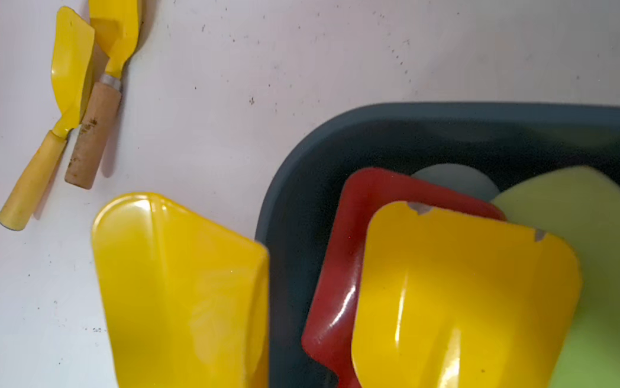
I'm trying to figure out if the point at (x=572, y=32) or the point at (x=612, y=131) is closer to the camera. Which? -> Closer: the point at (x=612, y=131)
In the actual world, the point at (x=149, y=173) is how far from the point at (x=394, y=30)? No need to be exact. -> About 20 cm, straight-line.
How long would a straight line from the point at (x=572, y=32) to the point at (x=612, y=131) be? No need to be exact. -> About 8 cm.
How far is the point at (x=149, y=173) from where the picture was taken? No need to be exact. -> Close to 31 cm.
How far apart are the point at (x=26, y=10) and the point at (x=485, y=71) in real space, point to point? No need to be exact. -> ~48 cm
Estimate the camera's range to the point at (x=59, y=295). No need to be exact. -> Looks like 36 cm.
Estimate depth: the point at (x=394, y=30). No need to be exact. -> 22 cm, roughly.
